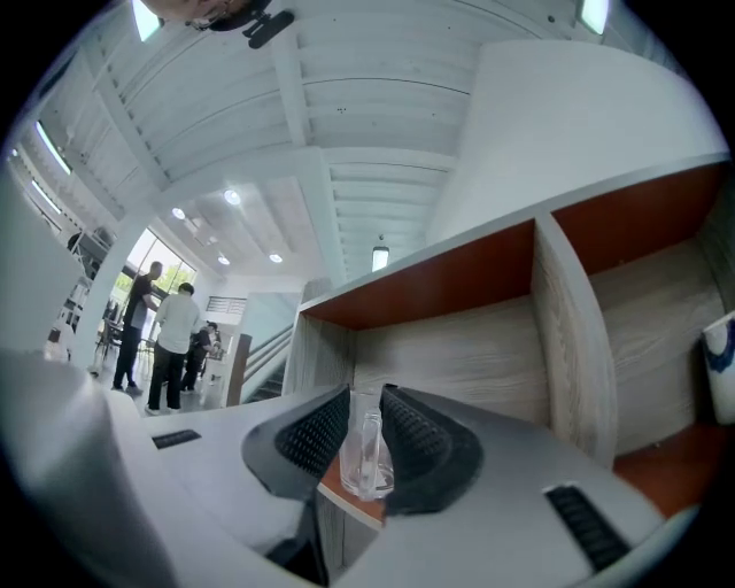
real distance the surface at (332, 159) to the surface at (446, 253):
160.0 cm
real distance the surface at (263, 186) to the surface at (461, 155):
312.0 cm
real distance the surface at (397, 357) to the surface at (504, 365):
15.1 cm
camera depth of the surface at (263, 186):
252.8 cm
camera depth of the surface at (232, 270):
507.2 cm
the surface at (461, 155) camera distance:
106.8 cm
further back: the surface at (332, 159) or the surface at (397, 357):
the surface at (332, 159)
